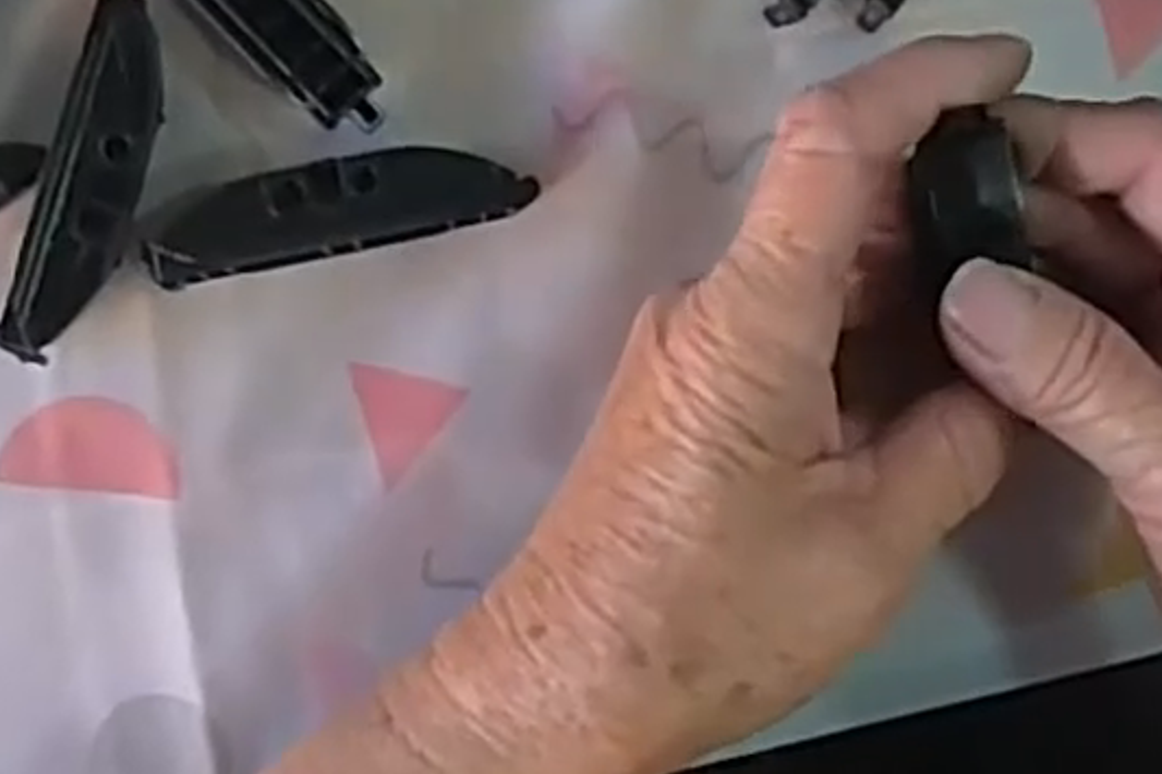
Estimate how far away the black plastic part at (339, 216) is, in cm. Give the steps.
Opposite edges: (143, 261), (534, 179)
Actual size ≈ 8.6 cm
Apparent size = √((534 - 143)² + (261 - 179)²) = 400 px
Focal length ≈ 1460 px
Distance from the camera = focal length · actual size / apparent size = 1460 · 8.6 / 400 = 31.4 cm
